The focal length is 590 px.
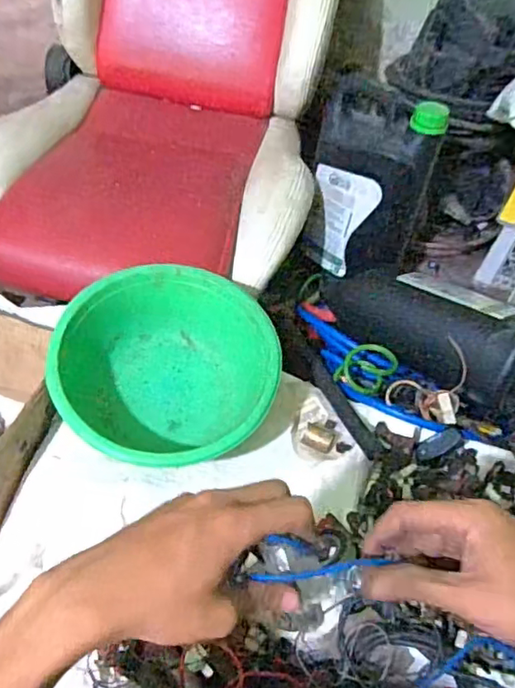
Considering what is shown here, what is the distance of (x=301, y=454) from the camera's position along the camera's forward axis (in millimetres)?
762

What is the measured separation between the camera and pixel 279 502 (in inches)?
12.07

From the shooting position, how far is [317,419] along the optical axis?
2.624 feet

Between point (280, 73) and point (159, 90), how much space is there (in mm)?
217

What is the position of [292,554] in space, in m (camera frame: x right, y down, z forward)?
(0.020, 0.122, 0.320)

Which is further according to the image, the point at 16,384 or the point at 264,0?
the point at 264,0

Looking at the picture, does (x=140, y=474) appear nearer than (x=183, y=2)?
Yes

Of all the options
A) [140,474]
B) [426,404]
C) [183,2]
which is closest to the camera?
[140,474]

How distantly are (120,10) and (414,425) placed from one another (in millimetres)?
844

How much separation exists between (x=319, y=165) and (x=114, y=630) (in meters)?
0.87

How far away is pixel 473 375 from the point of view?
0.76 m

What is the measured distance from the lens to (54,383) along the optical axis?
663 mm

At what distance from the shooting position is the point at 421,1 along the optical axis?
1244 mm

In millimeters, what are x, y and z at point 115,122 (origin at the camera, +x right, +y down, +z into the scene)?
(-246, -356, 1073)

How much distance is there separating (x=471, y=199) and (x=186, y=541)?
102.9cm

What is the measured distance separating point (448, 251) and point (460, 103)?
26.5cm

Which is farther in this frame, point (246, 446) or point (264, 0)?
point (264, 0)

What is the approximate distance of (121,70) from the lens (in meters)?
1.12

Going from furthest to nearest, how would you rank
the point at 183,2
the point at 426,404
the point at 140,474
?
1. the point at 183,2
2. the point at 426,404
3. the point at 140,474

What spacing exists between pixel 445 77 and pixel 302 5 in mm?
255

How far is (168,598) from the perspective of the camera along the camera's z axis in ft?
0.86

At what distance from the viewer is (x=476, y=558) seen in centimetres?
30.3

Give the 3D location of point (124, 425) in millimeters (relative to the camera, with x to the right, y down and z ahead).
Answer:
(-178, 115, 763)
